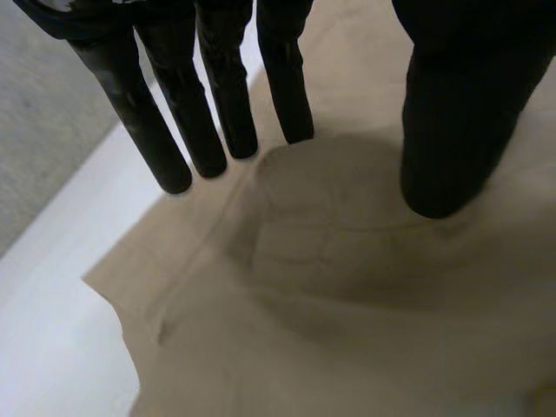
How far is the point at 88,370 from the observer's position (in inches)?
8.34

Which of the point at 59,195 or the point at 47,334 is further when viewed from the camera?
the point at 59,195

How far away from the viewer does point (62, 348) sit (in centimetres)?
24.5

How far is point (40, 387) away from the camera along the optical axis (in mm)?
232

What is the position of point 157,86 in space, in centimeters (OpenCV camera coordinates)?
(-18.3, -18.9, 51.3)

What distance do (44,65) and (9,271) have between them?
0.901ft

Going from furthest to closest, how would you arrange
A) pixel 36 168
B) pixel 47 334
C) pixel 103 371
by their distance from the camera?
1. pixel 36 168
2. pixel 47 334
3. pixel 103 371

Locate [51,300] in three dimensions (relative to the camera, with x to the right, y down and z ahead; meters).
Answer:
(-0.204, 0.080, 0.303)

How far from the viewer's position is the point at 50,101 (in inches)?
18.49

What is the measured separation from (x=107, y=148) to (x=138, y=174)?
0.165 meters

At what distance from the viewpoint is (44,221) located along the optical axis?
463mm

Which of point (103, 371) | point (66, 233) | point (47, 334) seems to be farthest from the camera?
point (66, 233)

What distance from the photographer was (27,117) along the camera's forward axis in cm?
46.0

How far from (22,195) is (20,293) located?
18.8 cm

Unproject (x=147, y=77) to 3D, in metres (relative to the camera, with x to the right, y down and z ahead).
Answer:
(-0.205, -0.208, 0.528)

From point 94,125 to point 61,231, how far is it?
0.192 metres

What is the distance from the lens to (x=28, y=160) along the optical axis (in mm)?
473

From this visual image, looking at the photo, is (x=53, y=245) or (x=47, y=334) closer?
(x=47, y=334)

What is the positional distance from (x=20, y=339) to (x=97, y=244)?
10.1cm

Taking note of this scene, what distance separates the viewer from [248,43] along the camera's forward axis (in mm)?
383

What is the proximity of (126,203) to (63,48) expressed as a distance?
0.293 meters

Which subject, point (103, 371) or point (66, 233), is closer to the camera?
point (103, 371)

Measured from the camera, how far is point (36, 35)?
44.2 centimetres
